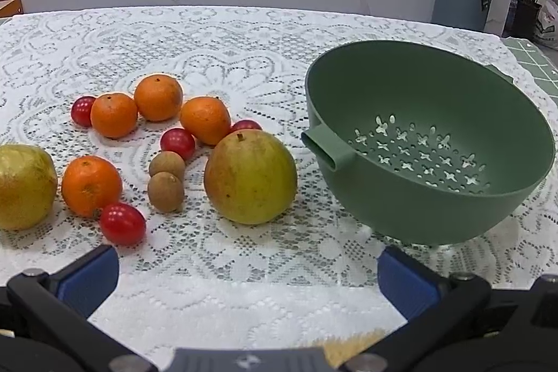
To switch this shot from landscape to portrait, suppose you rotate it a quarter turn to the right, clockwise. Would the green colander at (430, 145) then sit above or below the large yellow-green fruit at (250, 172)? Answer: below
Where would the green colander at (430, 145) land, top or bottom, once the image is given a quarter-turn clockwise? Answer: bottom
